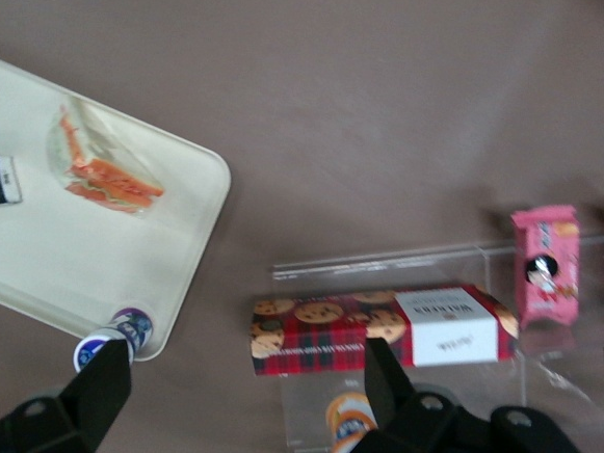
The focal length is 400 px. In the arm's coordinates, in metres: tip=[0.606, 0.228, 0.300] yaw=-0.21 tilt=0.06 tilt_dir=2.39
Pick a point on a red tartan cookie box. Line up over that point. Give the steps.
Red tartan cookie box: pixel (381, 328)
Going straight down, the gripper lands at: (283, 224)
Offset right in the image ≈ 0.089 m
Offset up in the image ≈ -0.078 m
Image right, in the arm's axes = (cos(yaw), sin(yaw)) = (cos(-0.21), sin(-0.21)) = (0.978, -0.208)
Image up, in the arm's axes = (-sin(yaw), cos(yaw)) = (0.208, 0.978)
Move = offset right × image right + offset up × image up = 0.089 × (0.978, -0.208) + (-0.078) × (0.208, 0.978) = (0.071, -0.095) m
Goal = tip + move = (0.606, 0.228) + (0.071, -0.095) = (0.677, 0.133) m
Distance to move = √(0.071² + (-0.095)²) = 0.119 m
Lined up before the move (within 0.02 m)? 0.119 ≥ 0.02, so no
